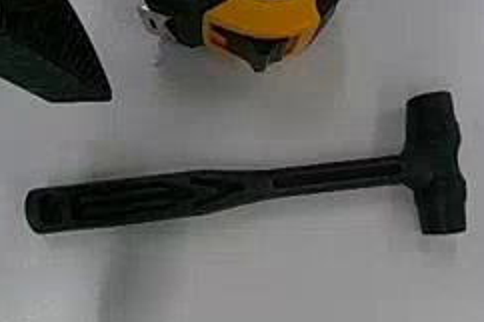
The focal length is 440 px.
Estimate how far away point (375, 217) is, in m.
0.23
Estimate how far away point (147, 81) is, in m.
0.21
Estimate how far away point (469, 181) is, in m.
0.24
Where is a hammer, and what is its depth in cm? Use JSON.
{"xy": [201, 193], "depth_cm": 19.6}
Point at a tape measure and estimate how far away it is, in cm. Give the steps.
Pixel: (257, 19)
Endpoints: (145, 26), (325, 26)
Size in the image = 325 - 145 = 180 px
Physical size ≈ 7.9 cm
Distance = focal length × physical size / size in the image = 440 × 7.9 / 180 = 19.3 cm
